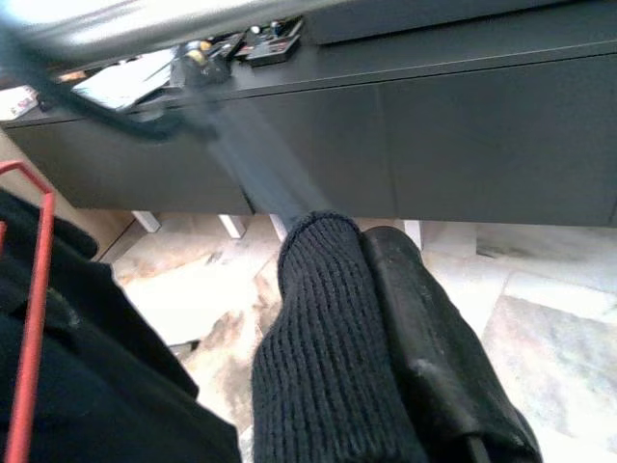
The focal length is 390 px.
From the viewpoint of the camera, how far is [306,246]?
0.259ft

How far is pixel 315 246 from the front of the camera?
0.078 m

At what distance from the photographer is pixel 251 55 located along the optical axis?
2.777 feet

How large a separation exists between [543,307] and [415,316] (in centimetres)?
98.7

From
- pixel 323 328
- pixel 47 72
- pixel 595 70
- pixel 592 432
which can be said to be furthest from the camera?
pixel 592 432

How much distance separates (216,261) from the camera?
1294mm

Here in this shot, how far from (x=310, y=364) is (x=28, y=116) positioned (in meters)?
1.360

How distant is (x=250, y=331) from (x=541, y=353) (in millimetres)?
692

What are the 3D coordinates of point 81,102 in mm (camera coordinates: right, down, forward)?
(-82, -45, 139)

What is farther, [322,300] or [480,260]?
[480,260]

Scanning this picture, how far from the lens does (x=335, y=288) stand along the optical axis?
66 mm

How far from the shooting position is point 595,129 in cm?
57.9

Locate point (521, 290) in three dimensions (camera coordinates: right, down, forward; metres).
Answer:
(0.512, 0.151, 0.927)

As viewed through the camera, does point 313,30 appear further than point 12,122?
No

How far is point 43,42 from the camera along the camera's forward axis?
0.114 m

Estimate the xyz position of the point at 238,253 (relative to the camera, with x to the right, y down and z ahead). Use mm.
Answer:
(-234, 84, 1296)

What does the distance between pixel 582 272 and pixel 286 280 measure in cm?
107.7

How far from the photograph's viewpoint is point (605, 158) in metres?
0.605

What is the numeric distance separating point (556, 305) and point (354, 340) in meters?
1.006

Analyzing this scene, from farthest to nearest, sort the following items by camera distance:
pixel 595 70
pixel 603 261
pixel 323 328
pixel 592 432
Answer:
pixel 603 261, pixel 592 432, pixel 595 70, pixel 323 328

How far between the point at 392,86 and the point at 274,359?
26.10 inches

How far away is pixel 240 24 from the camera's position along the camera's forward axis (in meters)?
0.120

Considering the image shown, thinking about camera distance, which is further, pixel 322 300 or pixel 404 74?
pixel 404 74
